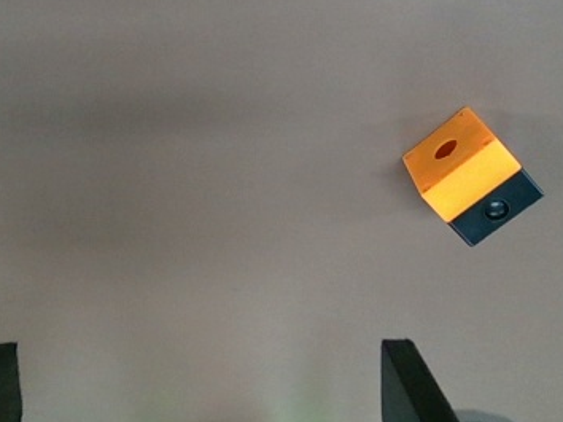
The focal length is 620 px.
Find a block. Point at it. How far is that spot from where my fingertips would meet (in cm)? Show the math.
Where the fingertips would meet: at (200, 349), depth ≈ 16.4 cm
Block: at (465, 171), depth ≈ 46.3 cm
Ahead = object depth − fingertip depth = 46.3 − 16.4 = 29.9 cm
Right of the fingertips ≈ 18.0 cm
Down from the fingertips ≈ -2.5 cm
Total distance = √(ahead² + right² + down²) = √(29.9² + 18.0² + (-2.5)²) = 35.0 cm
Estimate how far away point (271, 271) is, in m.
0.588
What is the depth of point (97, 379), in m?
0.644
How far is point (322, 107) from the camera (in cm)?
52.5
